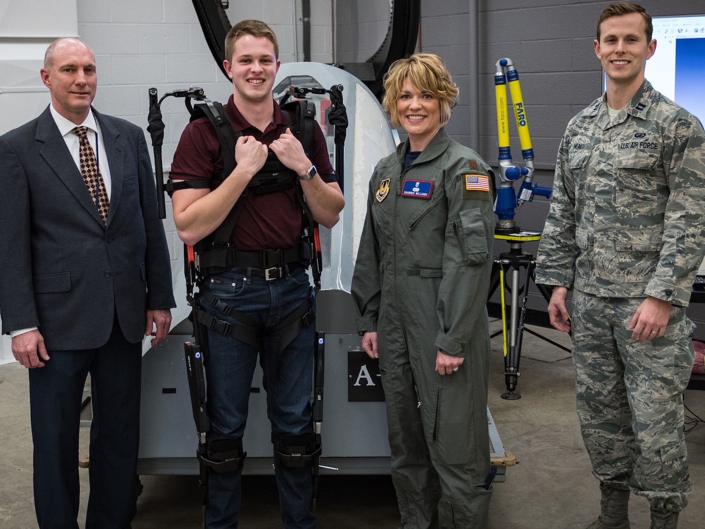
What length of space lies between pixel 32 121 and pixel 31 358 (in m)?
0.66

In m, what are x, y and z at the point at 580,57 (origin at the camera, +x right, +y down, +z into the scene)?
(1.32, -1.21, 5.23)

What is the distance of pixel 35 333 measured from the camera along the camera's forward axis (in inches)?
93.1

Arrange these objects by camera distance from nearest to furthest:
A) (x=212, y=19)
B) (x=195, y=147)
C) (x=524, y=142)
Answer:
(x=195, y=147), (x=212, y=19), (x=524, y=142)

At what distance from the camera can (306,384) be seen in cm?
256

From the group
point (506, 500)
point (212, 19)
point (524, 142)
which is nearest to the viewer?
point (506, 500)

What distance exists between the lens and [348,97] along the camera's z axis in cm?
331

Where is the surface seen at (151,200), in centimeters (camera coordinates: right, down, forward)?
(-61, -19, 264)

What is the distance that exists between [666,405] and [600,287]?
0.36m

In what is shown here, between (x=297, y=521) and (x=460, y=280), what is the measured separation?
2.95 ft

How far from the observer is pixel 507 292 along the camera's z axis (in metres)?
4.31

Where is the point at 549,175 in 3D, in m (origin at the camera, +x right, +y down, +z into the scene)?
(1.20, -0.54, 5.47)

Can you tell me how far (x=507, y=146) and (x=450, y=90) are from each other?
221cm

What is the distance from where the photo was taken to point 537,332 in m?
5.55

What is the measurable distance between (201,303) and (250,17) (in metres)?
4.43

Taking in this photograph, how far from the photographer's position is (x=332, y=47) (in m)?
6.20

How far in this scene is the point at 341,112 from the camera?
2.51 m

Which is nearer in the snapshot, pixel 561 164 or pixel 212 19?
pixel 561 164

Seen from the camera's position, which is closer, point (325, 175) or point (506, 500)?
point (325, 175)

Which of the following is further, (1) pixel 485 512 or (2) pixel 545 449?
(2) pixel 545 449

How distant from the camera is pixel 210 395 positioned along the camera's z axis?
98.1 inches

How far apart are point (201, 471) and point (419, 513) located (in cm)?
66

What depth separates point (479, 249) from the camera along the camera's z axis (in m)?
2.33
